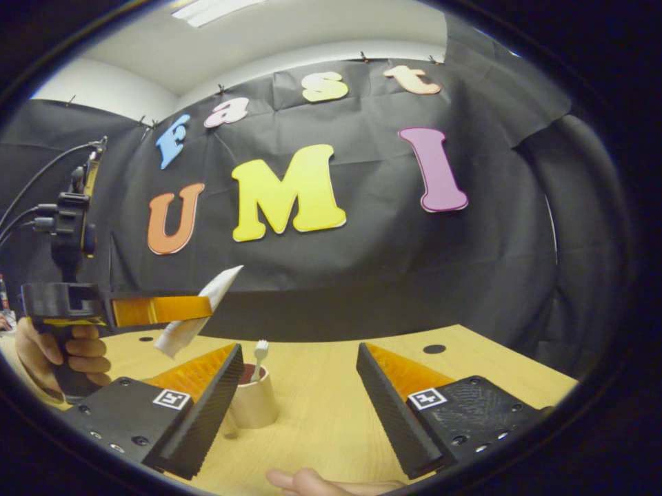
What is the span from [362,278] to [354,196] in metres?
0.244

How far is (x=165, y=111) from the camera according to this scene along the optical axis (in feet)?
3.184

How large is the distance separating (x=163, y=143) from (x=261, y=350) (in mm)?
1317

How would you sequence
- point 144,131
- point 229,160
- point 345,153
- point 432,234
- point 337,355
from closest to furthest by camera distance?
point 337,355
point 432,234
point 345,153
point 229,160
point 144,131

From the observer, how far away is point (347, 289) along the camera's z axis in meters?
0.552

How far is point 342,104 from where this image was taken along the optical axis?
2.208 ft

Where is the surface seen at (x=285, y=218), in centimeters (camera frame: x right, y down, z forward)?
(-12.7, -9.6, 61.7)

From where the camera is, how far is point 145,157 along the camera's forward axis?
32.28 inches

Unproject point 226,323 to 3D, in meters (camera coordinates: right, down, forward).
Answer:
(-0.317, 0.267, 0.592)

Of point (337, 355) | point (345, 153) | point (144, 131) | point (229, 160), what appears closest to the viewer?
point (337, 355)

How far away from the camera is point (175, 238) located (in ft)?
2.230

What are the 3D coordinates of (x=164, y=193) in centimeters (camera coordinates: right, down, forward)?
(-71.8, -28.6, 74.0)

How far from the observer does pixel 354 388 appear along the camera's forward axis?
296mm

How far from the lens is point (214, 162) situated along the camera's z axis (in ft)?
2.390

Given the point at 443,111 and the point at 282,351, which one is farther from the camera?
the point at 443,111

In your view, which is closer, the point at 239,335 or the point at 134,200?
the point at 239,335

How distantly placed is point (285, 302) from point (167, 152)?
1035 millimetres

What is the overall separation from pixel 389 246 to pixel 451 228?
0.578 ft

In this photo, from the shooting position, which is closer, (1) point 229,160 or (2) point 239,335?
(2) point 239,335

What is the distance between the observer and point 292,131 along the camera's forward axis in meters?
0.679

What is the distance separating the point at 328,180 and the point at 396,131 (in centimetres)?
29.8

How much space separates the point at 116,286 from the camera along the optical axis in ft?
2.204
